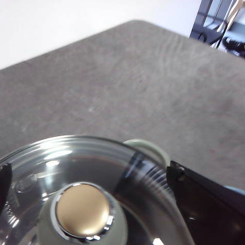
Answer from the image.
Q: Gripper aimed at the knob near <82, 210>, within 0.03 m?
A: No.
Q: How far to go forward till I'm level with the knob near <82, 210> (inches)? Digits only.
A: 1.0
